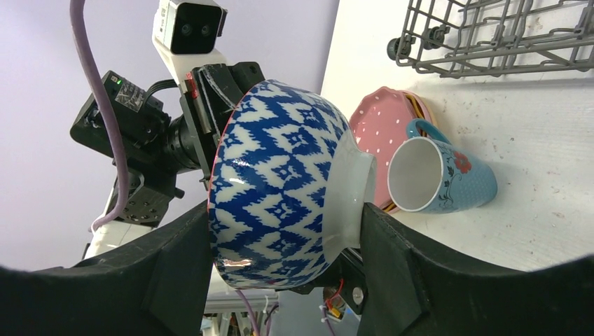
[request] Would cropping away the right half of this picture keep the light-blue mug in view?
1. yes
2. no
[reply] 2.
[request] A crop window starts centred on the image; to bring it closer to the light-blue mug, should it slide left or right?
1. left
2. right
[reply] 2.
